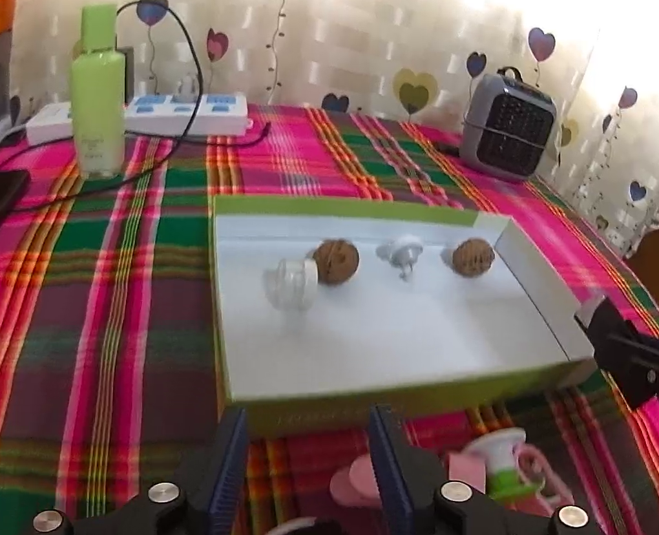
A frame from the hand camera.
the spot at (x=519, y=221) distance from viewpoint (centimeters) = 40
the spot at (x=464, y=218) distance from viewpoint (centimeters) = 30
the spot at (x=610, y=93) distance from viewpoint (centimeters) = 59
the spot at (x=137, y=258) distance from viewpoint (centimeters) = 23
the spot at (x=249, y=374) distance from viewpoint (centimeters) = 19
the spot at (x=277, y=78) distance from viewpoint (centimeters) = 52
